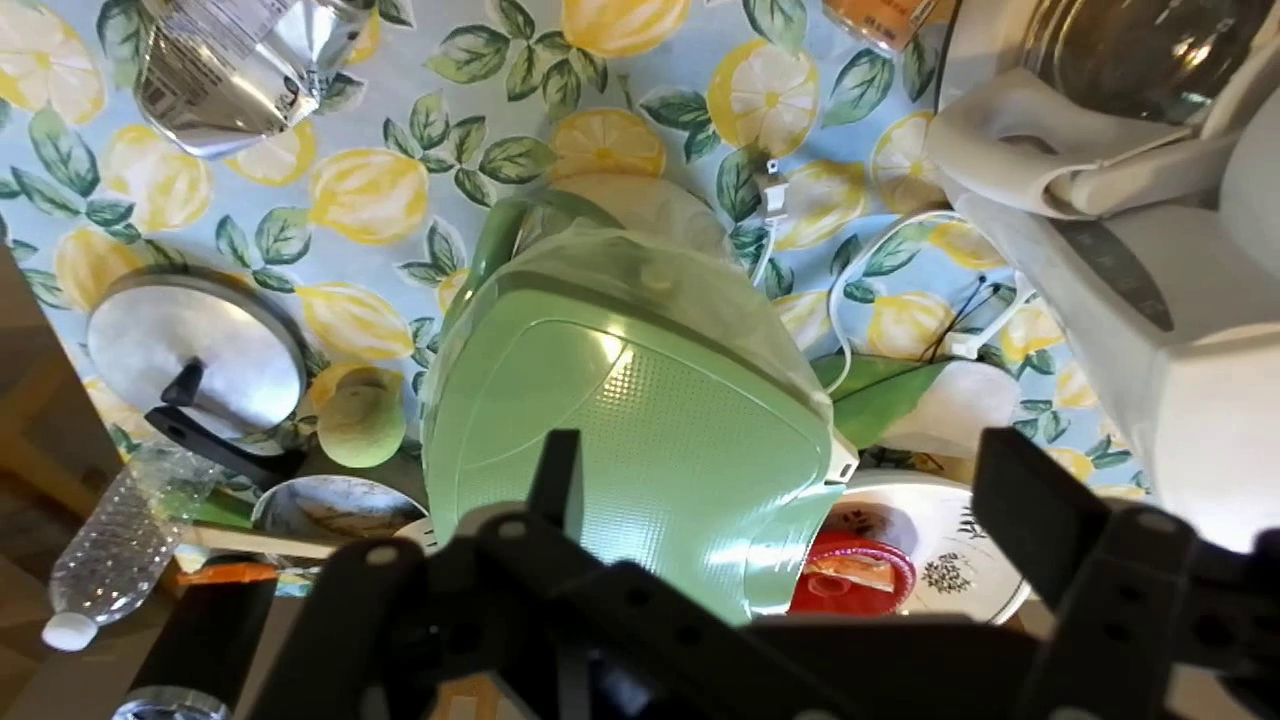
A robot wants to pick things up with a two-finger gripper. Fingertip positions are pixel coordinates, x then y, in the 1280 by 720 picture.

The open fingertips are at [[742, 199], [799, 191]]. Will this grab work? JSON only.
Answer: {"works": true}

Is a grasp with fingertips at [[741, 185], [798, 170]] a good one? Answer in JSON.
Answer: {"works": true}

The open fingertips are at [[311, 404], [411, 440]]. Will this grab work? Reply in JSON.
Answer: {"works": true}

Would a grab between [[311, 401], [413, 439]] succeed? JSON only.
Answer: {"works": true}

